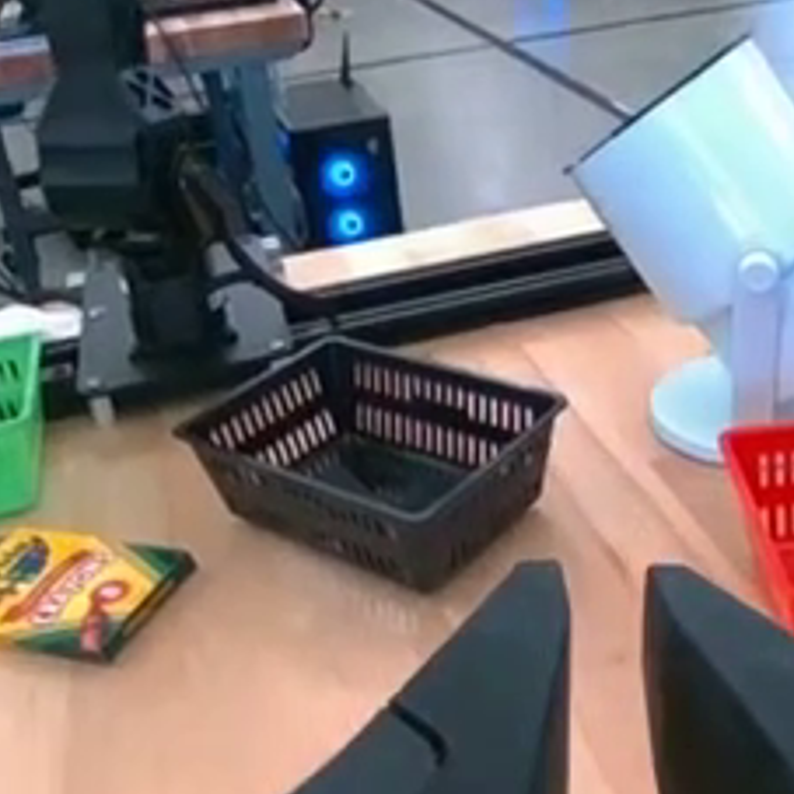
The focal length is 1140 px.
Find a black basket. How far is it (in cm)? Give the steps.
Location: (369, 449)
Endpoints: (197, 417), (529, 503)
Size in the image = √((529 − 197)² + (503 − 417)²) = 343 px
Physical size ≈ 16.5 cm
Depth = focal length × physical size ÷ size in the image = 1140 × 16.5 ÷ 343 = 54.8 cm
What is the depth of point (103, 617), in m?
0.486
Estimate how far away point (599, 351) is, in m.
0.683
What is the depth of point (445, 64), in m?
4.698
